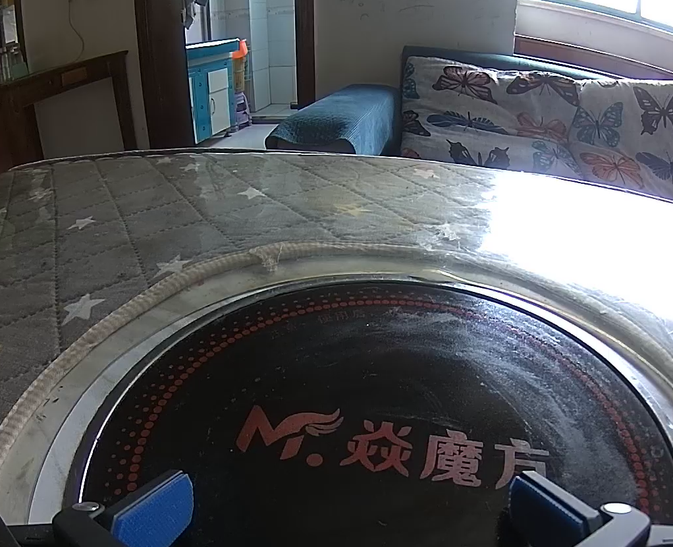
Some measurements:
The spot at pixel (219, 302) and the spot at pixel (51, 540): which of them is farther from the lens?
The spot at pixel (219, 302)
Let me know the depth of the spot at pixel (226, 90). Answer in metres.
~3.30 m
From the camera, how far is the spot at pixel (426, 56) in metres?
~1.68 m
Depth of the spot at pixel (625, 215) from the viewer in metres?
~0.37 m
